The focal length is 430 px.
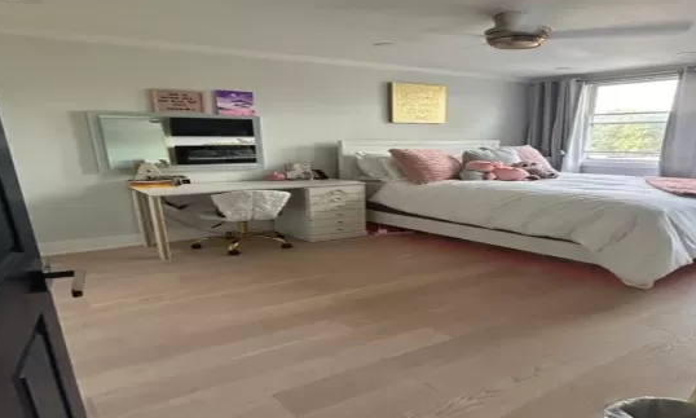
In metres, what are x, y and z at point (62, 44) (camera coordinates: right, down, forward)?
(-2.32, -1.37, 3.72)

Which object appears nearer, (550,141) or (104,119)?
(104,119)

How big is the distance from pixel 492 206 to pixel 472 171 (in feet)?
2.70

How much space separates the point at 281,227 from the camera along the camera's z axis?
4.72 meters

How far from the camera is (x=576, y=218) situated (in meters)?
2.87

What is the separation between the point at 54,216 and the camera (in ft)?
13.0

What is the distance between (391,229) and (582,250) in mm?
2220

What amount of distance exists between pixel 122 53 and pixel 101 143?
81cm

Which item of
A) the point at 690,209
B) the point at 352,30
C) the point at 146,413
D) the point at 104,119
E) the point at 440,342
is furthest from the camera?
the point at 104,119

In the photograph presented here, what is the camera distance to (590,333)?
210cm

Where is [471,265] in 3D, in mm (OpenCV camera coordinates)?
(992, 447, 3315)

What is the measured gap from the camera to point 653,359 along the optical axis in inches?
72.1

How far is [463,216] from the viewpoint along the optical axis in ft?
12.2

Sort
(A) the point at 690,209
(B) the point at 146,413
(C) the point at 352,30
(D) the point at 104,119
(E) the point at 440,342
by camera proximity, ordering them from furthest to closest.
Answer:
(D) the point at 104,119 > (C) the point at 352,30 > (A) the point at 690,209 > (E) the point at 440,342 > (B) the point at 146,413

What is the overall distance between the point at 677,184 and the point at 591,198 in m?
1.14

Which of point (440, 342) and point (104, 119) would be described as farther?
point (104, 119)

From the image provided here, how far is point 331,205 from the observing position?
4.32m

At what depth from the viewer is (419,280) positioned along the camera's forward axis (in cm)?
304

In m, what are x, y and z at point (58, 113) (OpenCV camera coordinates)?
(-2.39, -0.82, 3.83)

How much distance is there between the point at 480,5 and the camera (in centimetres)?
261

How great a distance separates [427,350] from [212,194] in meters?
2.51

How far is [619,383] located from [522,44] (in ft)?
7.30

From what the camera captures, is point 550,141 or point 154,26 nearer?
point 154,26
